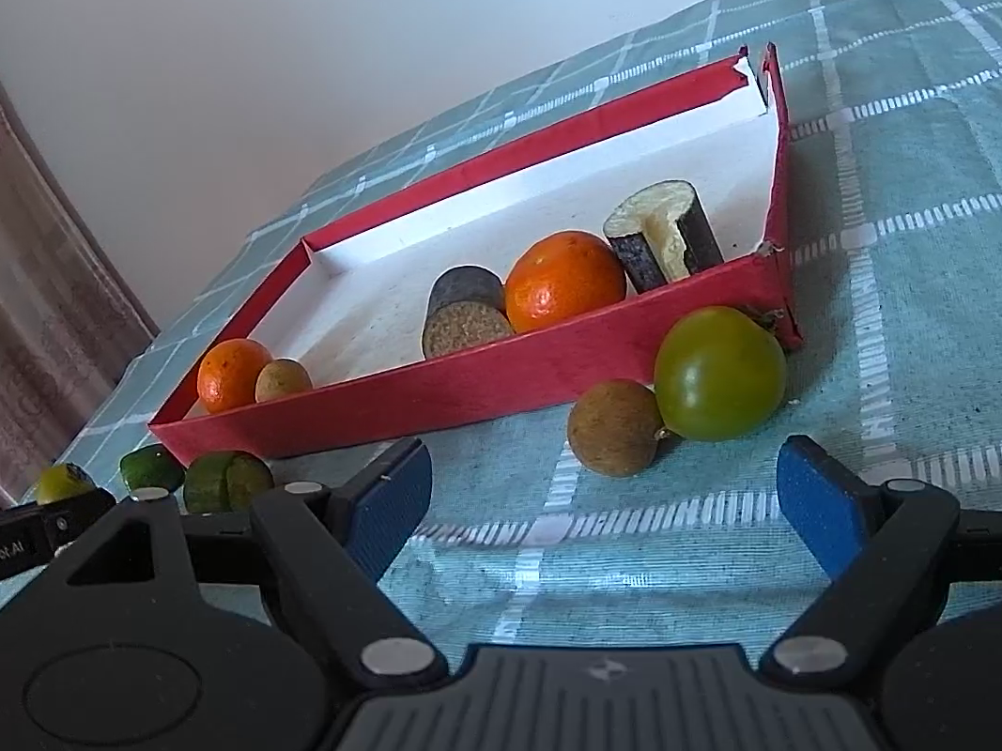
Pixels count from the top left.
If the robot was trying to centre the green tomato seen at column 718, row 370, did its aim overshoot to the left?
Yes
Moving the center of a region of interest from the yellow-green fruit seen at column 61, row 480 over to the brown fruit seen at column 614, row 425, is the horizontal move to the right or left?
Right
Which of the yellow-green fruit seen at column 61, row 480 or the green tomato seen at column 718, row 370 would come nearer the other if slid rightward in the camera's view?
The yellow-green fruit
